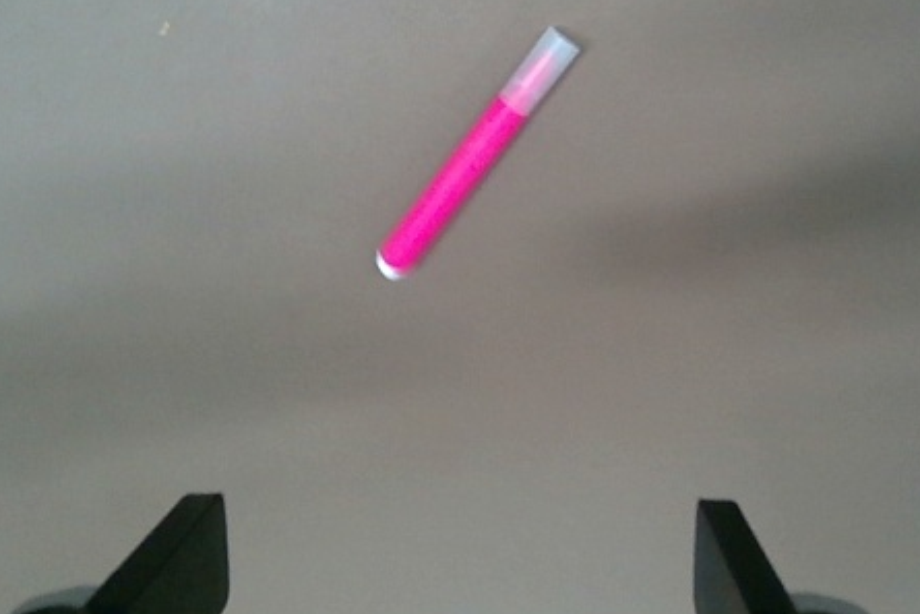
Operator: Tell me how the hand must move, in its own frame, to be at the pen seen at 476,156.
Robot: 0.7 cm to the left, 6.8 cm up, 19.6 cm forward
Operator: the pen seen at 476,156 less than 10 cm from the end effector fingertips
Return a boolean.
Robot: false
